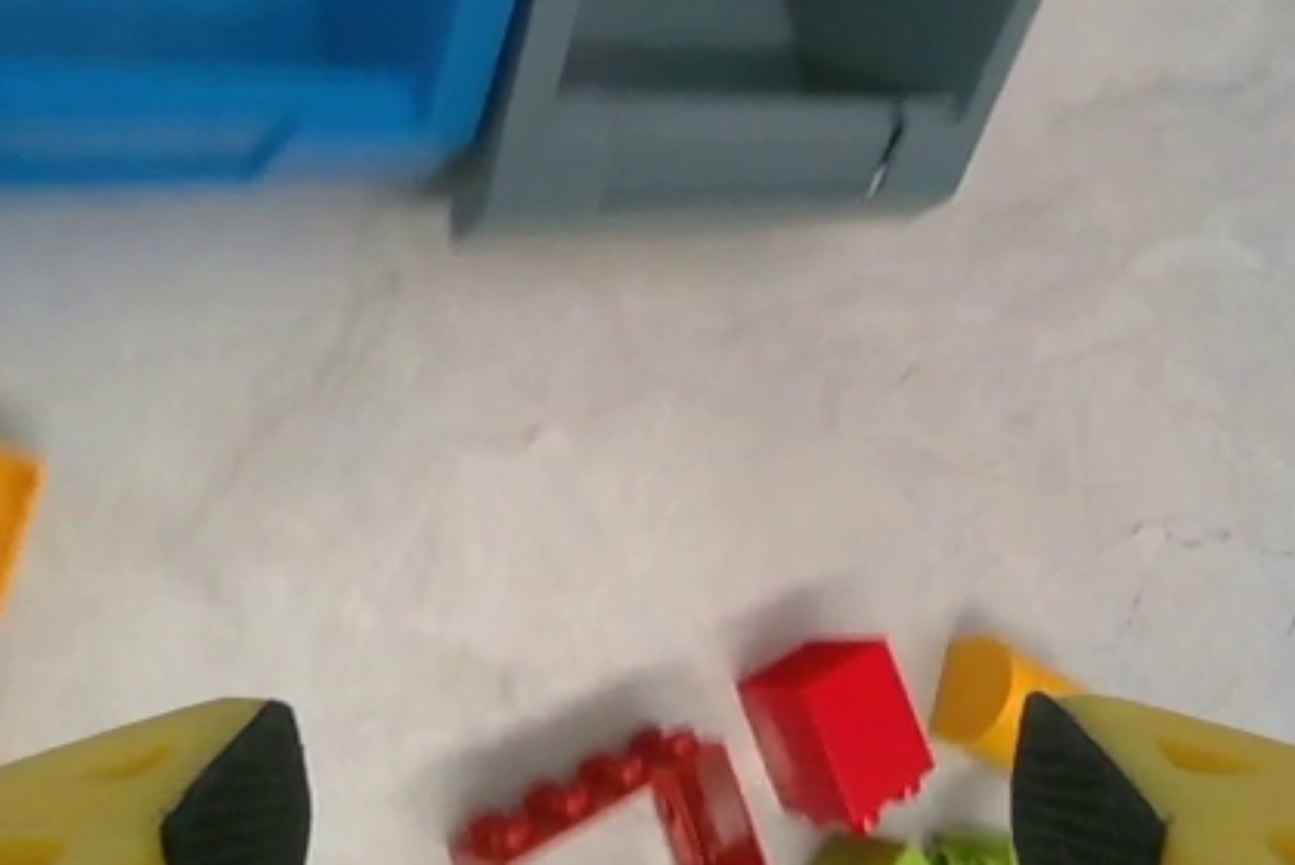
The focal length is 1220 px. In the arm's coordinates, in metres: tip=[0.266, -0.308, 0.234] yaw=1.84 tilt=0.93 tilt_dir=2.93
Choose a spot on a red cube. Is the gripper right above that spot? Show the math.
Red cube: at (841, 739)
Going straight down, the gripper lands at: (136, 742)
Gap right in the image ≈ 0.166 m
Gap up in the image ≈ 0.000 m
Image right, in the arm's axes = (cos(yaw), sin(yaw)) = (cos(1.84), sin(1.84)) = (-0.266, 0.964)
Image up, in the arm's axes = (-sin(yaw), cos(yaw)) = (-0.964, -0.266)
Move = gap right × image right + gap up × image up = 0.166 × (-0.266, 0.964) + 0.000 × (-0.964, -0.266) = (-0.044, 0.160) m
New position = tip + move = (0.266, -0.308) + (-0.044, 0.160) = (0.222, -0.148) m
Length of the move = √((-0.044)² + 0.160²) = 0.166 m
Lined up (within 0.02 m)? 0.166 ≥ 0.02, so no
